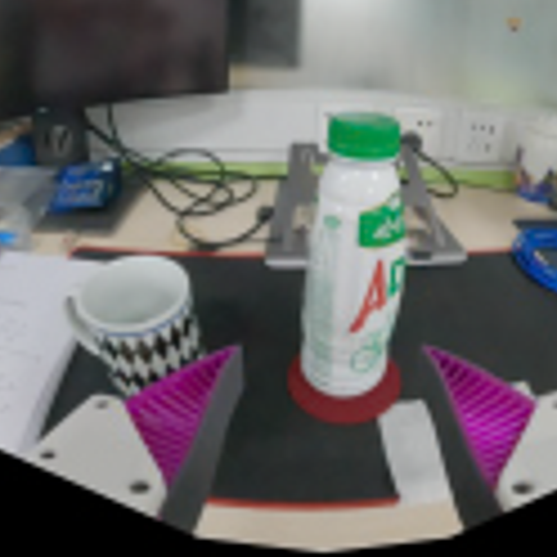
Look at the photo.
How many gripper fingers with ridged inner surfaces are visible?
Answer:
Two gripper fingers with ridged inner surfaces are visible.
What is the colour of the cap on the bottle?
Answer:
The cap on the bottle is green.
From the camera's point of view, which is nearer: the round red coaster @ <348, 411> or the dark flat monitor @ <74, 2>?
Answer:
The round red coaster sits closer.
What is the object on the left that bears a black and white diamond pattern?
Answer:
The object with the black and white diamond pattern is a mug.
